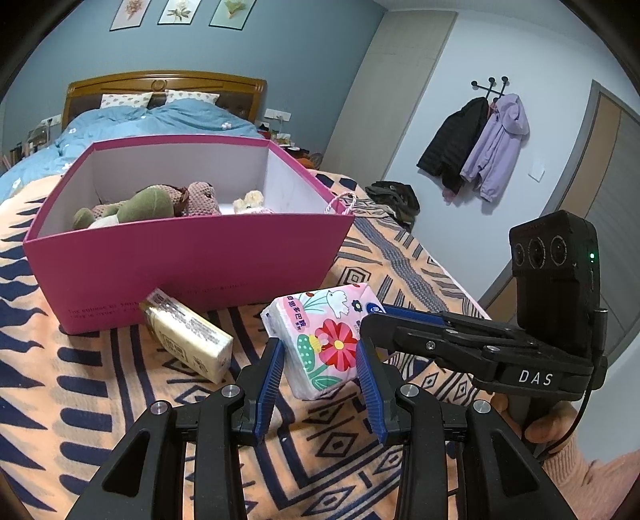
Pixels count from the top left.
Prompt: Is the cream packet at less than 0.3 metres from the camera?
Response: Yes

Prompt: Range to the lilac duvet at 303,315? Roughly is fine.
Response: Not in this picture

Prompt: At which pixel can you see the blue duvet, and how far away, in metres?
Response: 140,124, 0.83 metres

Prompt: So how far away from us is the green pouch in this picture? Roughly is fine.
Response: Not in view

